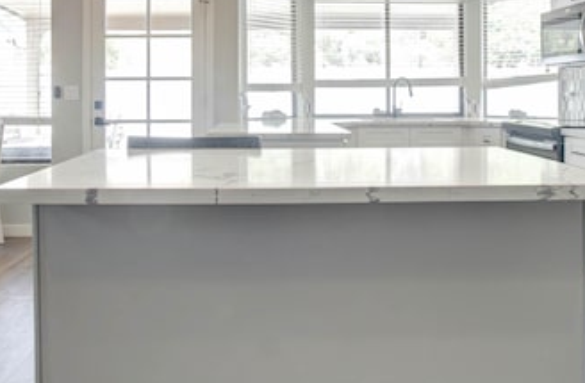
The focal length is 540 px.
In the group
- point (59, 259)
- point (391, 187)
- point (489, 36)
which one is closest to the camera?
point (391, 187)

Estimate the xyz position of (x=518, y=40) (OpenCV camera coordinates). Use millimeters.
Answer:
(1944, -1315, 4591)

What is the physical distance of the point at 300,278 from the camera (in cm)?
148

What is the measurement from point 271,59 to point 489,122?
1.86 metres

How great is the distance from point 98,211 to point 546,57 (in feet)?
11.0

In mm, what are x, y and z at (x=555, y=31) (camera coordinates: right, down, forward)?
(1763, -1082, 3569)

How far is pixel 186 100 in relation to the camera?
13.7ft

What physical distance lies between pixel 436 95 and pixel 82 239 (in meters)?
4.05

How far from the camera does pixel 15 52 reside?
413 centimetres

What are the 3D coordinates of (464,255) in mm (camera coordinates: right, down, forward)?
(455, 163, 1482)

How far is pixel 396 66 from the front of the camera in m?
4.85

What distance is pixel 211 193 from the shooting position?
1197 mm

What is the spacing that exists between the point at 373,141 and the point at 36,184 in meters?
3.47

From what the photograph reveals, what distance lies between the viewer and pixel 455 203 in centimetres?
146

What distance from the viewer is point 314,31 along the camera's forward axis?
4745 millimetres

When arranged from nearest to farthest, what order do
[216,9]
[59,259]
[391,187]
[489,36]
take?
[391,187]
[59,259]
[216,9]
[489,36]

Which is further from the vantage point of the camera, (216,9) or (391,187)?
(216,9)

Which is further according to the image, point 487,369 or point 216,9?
point 216,9

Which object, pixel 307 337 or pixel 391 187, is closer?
pixel 391 187

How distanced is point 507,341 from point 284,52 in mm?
3568

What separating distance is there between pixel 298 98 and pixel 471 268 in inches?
134

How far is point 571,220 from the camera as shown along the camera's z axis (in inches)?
57.6

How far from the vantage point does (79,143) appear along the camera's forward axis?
165 inches
